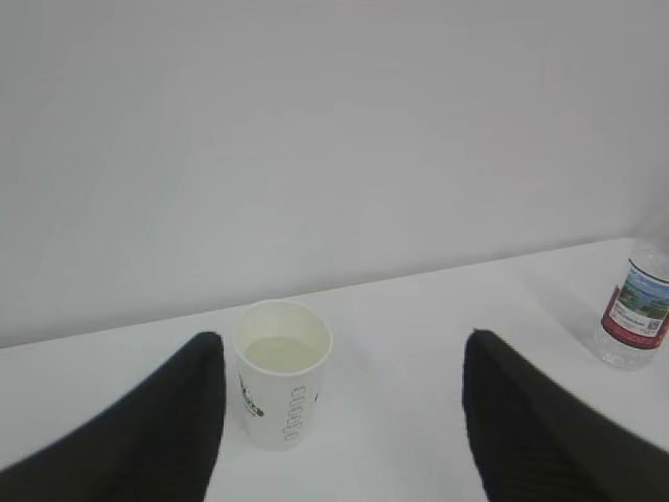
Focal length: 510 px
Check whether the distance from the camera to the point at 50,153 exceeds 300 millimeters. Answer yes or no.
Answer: Yes.
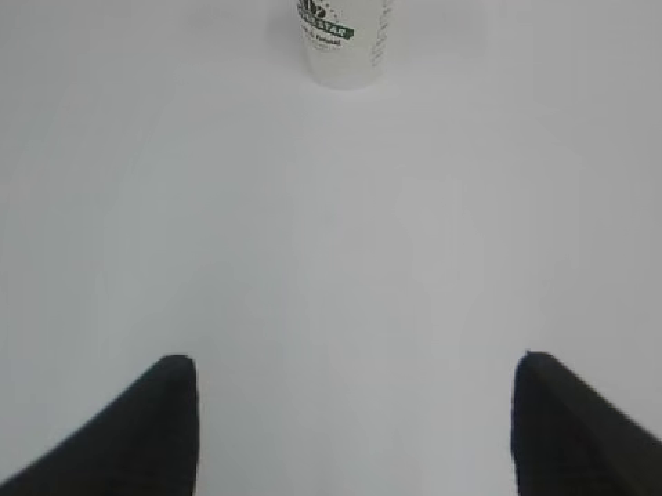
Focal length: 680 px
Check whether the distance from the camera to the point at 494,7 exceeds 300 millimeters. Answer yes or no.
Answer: Yes.
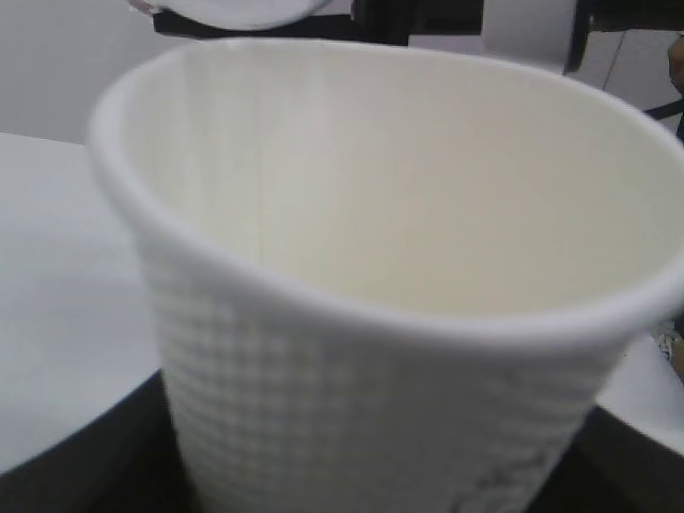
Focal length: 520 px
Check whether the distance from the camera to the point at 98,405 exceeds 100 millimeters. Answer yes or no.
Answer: Yes.
